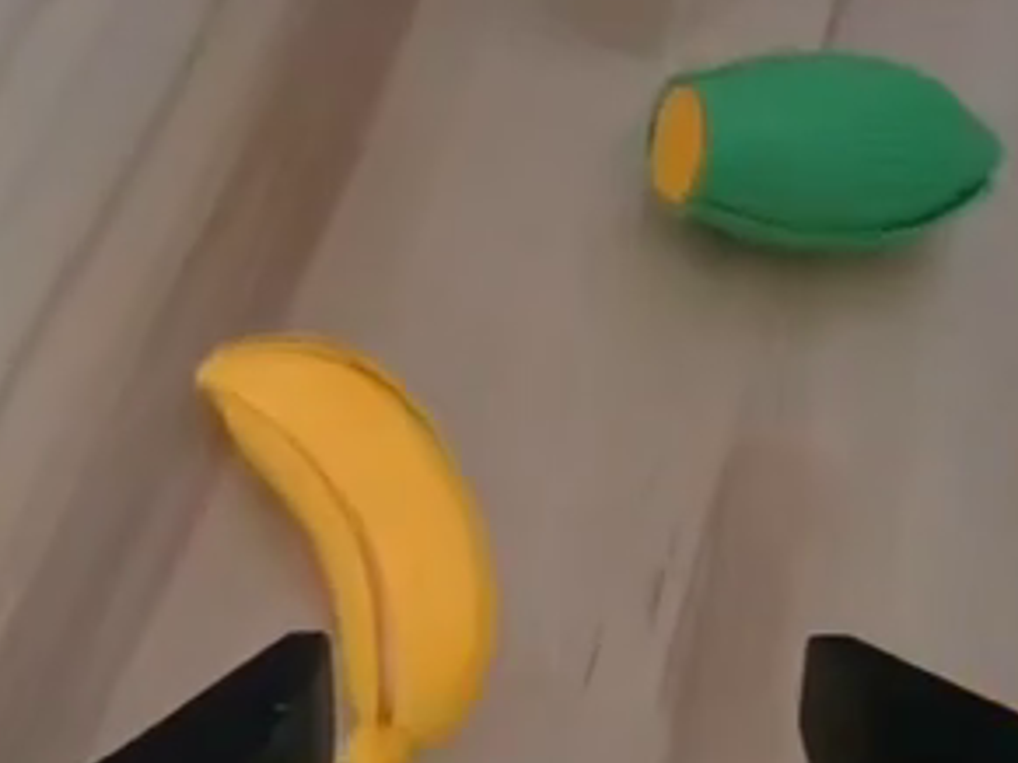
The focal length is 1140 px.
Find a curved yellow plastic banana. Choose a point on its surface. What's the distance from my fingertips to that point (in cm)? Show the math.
Where the fingertips would meet: pixel (575, 700), depth ≈ 11.0 cm
Curved yellow plastic banana: pixel (327, 421), depth ≈ 22.7 cm
Ahead = object depth − fingertip depth = 22.7 − 11.0 = 11.7 cm
Right of the fingertips ≈ -3.9 cm
Down from the fingertips ≈ -3.5 cm
Straight-line distance = √(ahead² + right² + down²) = √(11.7² + (-3.9)² + (-3.5)²) = 12.8 cm
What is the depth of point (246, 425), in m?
0.231
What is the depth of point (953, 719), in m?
0.085
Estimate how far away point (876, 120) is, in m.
0.266
